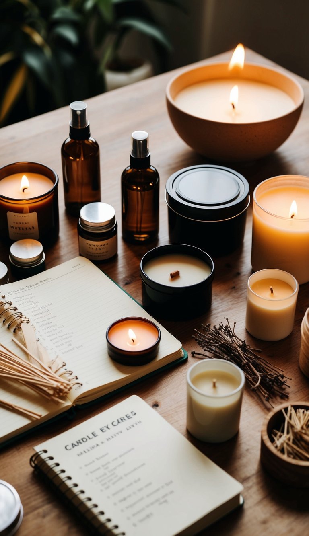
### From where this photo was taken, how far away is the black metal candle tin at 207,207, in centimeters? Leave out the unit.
100.2

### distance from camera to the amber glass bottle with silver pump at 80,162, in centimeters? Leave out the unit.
105.9

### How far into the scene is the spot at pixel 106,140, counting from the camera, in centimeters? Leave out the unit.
122.3

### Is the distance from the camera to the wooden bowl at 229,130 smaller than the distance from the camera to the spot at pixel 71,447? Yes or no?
no

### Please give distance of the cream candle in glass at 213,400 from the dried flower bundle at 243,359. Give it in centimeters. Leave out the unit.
9.9

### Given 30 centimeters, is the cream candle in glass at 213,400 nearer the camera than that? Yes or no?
no

